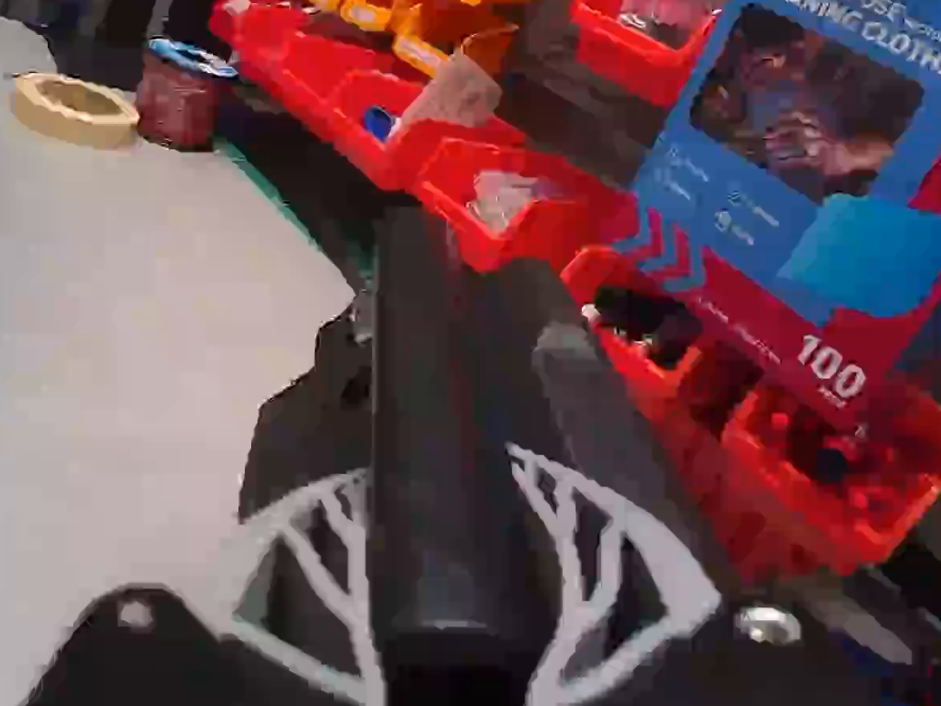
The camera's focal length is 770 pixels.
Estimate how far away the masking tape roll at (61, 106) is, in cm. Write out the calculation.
True size ≈ 11.3 cm
Edges: (11, 94), (137, 127)
Apparent size = √((137 - 11)² + (127 - 94)²) = 130 px
Distance = focal length × true size / apparent size = 770 × 11.3 / 130 = 66.9 cm
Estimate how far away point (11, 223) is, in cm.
51.0
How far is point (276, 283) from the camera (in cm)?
60.3
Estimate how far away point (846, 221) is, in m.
0.372
